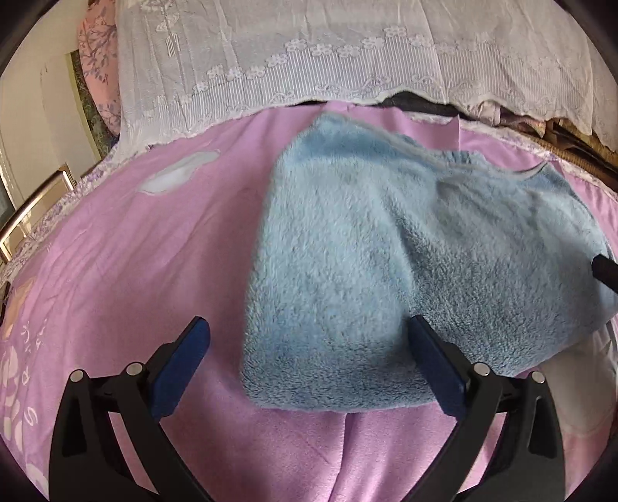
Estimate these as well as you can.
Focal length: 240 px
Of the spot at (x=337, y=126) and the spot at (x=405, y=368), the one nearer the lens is the spot at (x=405, y=368).
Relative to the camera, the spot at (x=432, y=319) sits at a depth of 9.9 centimeters.
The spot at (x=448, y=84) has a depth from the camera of 36.9 centimeters.
